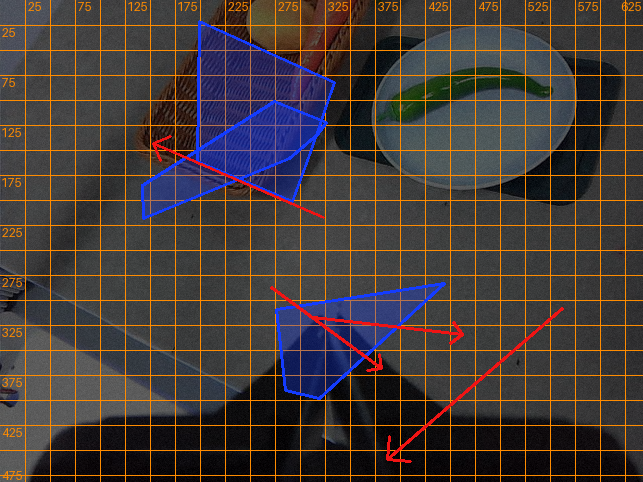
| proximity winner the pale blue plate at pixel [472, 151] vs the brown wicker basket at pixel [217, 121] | The pale blue plate |
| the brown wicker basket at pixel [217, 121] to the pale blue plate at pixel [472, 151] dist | 12.5 in |
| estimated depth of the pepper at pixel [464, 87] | 18.8 in |
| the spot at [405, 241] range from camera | 18.3 in |
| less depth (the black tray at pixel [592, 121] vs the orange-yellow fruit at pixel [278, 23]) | The black tray |
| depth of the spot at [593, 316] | 15.4 in |
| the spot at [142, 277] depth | 21.4 in |
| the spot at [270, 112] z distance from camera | 22.0 in |
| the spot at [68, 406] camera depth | 20.0 in |
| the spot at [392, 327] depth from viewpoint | 17.2 in |
